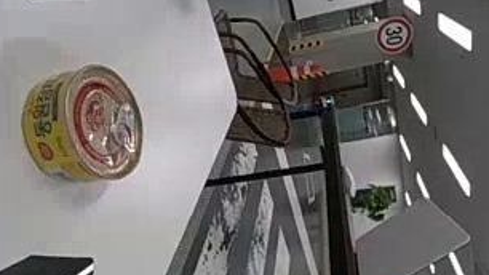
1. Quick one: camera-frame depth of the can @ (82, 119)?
About 0.21m
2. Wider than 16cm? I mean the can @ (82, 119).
Nope
